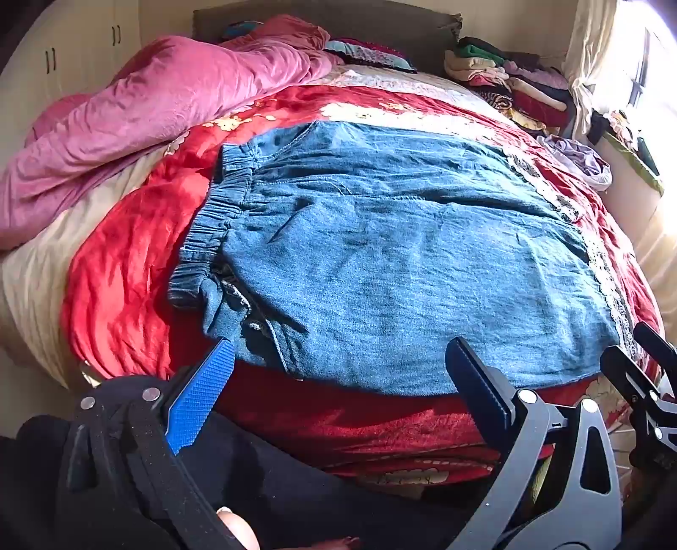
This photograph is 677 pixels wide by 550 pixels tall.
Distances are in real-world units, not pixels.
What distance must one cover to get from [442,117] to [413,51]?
5.202 feet

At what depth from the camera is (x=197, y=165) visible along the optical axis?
0.966 ft

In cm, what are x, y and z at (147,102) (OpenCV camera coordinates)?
(-29.8, -26.1, 26.0)

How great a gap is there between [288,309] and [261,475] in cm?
11.4

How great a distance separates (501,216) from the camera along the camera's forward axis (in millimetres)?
247

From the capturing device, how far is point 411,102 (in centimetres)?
56.5

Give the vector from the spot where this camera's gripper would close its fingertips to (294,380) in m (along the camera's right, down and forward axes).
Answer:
(-0.027, 0.036, 0.023)

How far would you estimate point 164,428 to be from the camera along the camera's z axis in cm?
4.9

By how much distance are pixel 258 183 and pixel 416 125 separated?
0.34 meters

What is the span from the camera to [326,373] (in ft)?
0.48

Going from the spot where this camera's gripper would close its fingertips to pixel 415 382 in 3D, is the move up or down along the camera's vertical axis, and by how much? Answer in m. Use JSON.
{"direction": "down", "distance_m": 0.036}

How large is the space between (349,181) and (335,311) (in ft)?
0.47

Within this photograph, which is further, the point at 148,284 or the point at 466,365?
the point at 148,284

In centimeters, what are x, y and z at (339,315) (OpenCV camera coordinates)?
(0.1, 3.0, 16.6)

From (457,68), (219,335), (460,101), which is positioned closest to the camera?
(219,335)

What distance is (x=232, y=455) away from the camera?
0.13 metres

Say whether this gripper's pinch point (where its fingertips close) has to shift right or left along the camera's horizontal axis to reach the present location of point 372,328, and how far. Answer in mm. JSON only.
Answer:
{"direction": "right", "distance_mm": 22}

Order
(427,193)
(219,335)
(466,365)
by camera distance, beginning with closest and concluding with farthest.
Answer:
(466,365) < (219,335) < (427,193)

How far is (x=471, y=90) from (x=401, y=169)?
1.68 metres

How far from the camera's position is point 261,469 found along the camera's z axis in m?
0.13

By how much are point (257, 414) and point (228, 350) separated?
92 millimetres

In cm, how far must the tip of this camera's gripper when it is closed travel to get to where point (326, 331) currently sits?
2.8

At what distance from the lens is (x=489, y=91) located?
1175 mm

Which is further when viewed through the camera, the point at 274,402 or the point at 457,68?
the point at 457,68

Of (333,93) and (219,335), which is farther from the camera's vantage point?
(333,93)

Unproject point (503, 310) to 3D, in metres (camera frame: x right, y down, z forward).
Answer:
(0.133, 0.033, 0.178)

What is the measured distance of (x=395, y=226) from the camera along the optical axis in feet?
0.73
